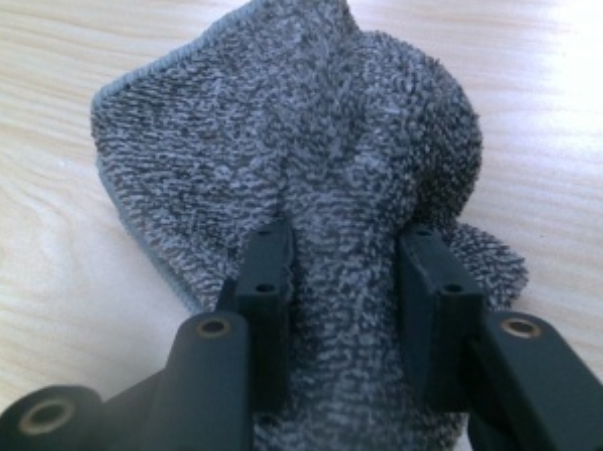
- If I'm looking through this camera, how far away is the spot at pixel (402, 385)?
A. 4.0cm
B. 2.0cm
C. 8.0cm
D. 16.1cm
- C
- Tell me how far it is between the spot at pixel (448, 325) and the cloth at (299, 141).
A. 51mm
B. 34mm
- A
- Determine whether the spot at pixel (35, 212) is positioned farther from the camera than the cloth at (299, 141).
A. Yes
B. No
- A
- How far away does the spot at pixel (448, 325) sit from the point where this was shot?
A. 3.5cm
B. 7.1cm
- B
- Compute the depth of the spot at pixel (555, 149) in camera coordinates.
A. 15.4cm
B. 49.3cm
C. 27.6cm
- A
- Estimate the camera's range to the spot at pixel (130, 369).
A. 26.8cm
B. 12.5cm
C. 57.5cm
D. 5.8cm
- B
